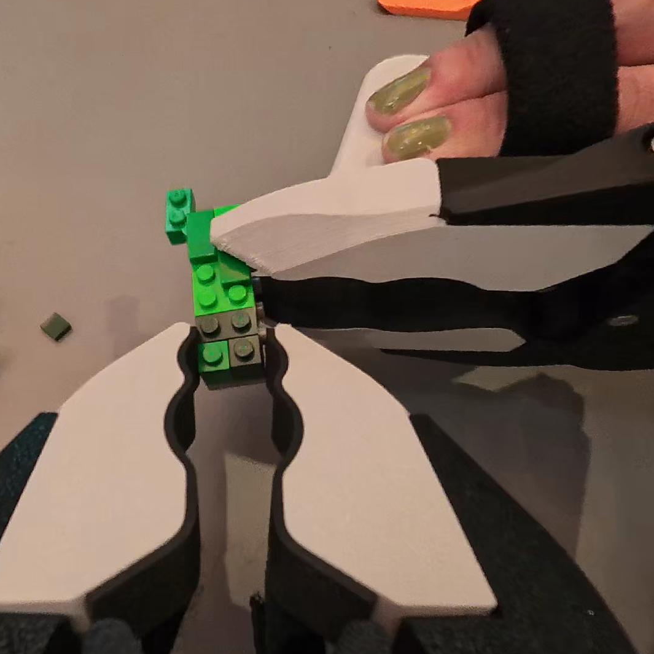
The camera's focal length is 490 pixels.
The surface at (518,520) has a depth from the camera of 7.9 centimeters.
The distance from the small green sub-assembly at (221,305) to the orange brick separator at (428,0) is 27.9 centimeters.
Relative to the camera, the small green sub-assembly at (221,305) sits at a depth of 12.7 centimeters.
